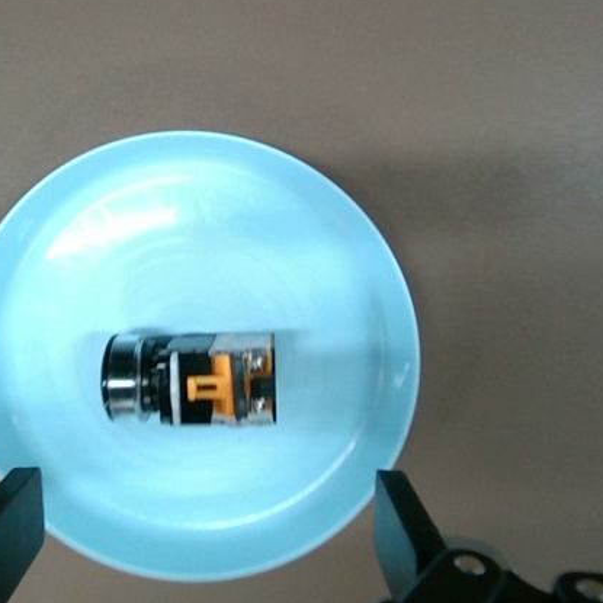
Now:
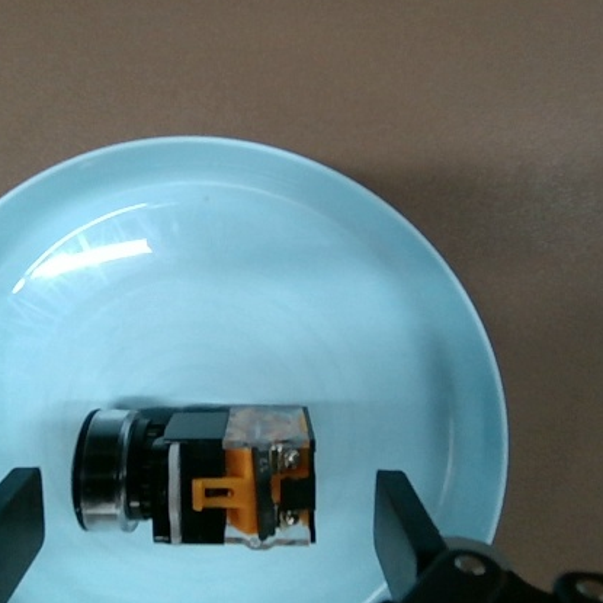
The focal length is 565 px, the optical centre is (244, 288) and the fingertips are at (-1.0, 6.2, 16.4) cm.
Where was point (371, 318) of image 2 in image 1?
[322, 269]
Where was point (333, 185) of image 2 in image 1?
[291, 167]
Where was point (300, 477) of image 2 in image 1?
[265, 376]
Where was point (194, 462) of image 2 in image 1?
[188, 367]
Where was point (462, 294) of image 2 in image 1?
[386, 250]
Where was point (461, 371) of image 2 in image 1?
[388, 307]
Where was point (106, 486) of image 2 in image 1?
[126, 388]
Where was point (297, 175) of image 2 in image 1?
[264, 159]
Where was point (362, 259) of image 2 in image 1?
[315, 223]
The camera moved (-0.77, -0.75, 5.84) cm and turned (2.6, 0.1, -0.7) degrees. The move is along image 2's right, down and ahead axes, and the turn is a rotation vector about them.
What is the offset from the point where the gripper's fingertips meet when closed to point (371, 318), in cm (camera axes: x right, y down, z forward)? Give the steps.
Match in image 1: (322, 269)
Lens distortion: small
Corrected for the turn = (322, 269) rotated by (-2.6, -0.1, 0.7) degrees = (321, 296)
Parallax in x = 321 - 371 = -50 px
Pixels from centre = 321 - 244 = 77 px
Depth = (focal length × move right - pixels from centre × move ahead) / parallax = (565 × (-0.77) - 77 × 5.84) / (-50) = (-435.05 - 449.68) / (-50) = -884.73 / (-50) = 17.7 cm
Right of the camera = (x - centre x) × depth / focal length = (371 - 244) × 17.7 / 565 = 4.0 cm
Down from the camera = (y - centre y) × depth / focal length = (318 - 288) × 17.7 / 565 = 0.9 cm
From the fingertips = (right, down, depth) - fingertips = (4.0, 0.9, 17.7) - (-1.0, 6.2, 16.4) = (5.0, -5.3, 1.3) cm
Between the fingers? no
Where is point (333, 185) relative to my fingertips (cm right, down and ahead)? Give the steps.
Match in image 1: (291, 167)
Lens distortion: small
Corrected for the turn = (291, 167) rotated by (-2.6, -0.1, 0.7) degrees = (291, 194)
Parallax in x = 291 - 333 = -42 px
Pixels from centre = 291 - 244 = 47 px
Depth = (focal length × move right - pixels from centre × move ahead) / parallax = (565 × (-0.77) - 47 × 5.84) / (-42) = (-435.05 - 274.48) / (-42) = -709.53 / (-42) = 16.9 cm
Right of the camera = (x - centre x) × depth / focal length = (333 - 244) × 16.9 / 565 = 2.7 cm
Down from the camera = (y - centre y) × depth / focal length = (185 - 288) × 16.9 / 565 = -3.1 cm
From the fingertips = (right, down, depth) - fingertips = (2.7, -3.1, 16.9) - (-1.0, 6.2, 16.4) = (3.7, -9.3, 0.5) cm
Between the fingers? no
